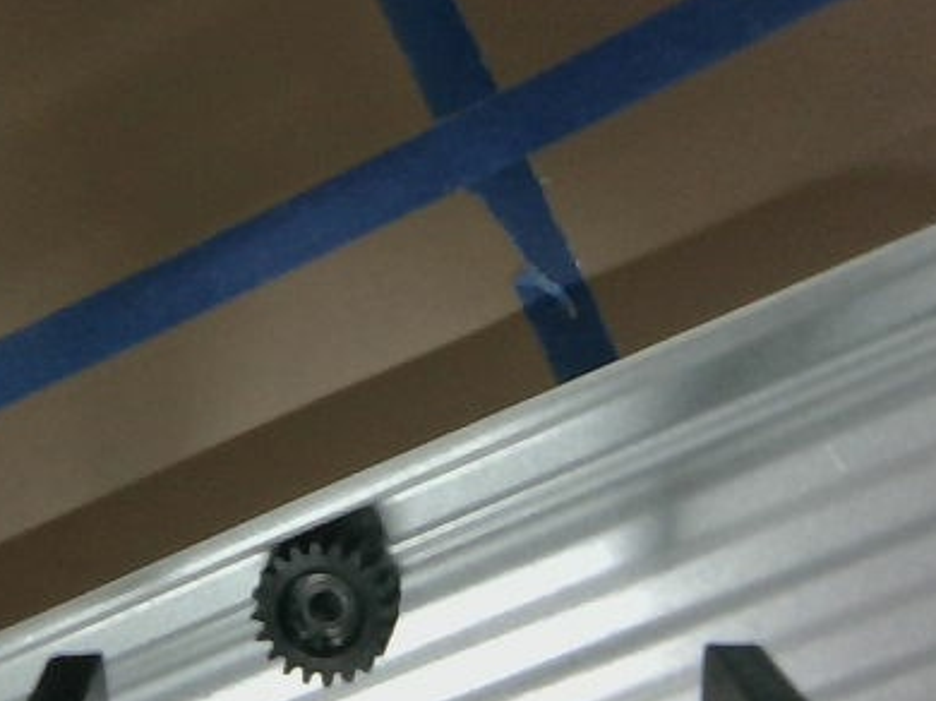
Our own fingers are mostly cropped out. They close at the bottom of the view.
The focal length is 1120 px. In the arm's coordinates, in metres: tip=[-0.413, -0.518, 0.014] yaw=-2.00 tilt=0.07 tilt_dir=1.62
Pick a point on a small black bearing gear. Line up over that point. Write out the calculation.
Small black bearing gear: pixel (330, 586)
Where the gripper would land: (397, 639)
Offset right in the image ≈ -0.010 m
Offset up in the image ≈ 0.013 m
Image right, in the arm's axes = (cos(yaw), sin(yaw)) = (cos(-2.00), sin(-2.00)) = (-0.416, -0.909)
Image up, in the arm's axes = (-sin(yaw), cos(yaw)) = (0.909, -0.416)
Move = offset right · image right + offset up · image up = -0.010 · (-0.416, -0.909) + 0.013 · (0.909, -0.416) = (0.016, 0.004) m
Goal = tip + move = (-0.413, -0.518) + (0.016, 0.004) = (-0.397, -0.514) m
Length of the move = √(0.016² + 0.004²) = 0.016 m
Lined up already (within 0.02 m)? 0.016 < 0.02, so yes
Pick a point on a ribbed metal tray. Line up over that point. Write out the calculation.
Ribbed metal tray: pixel (831, 476)
Where the gripper would land: (397, 639)
Offset right in the image ≈ 0.064 m
Offset up in the image ≈ 0.027 m
Image right, in the arm's axes = (cos(yaw), sin(yaw)) = (cos(-2.00), sin(-2.00)) = (-0.416, -0.909)
Image up, in the arm's axes = (-sin(yaw), cos(yaw)) = (0.909, -0.416)
Move = offset right · image right + offset up · image up = 0.064 · (-0.416, -0.909) + 0.027 · (0.909, -0.416) = (-0.002, -0.069) m
Goal = tip + move = (-0.413, -0.518) + (-0.002, -0.069) = (-0.415, -0.587) m
Length of the move = √((-0.002)² + (-0.069)²) = 0.069 m
Lined up already (within 0.02 m)? 0.069 ≥ 0.02, so no
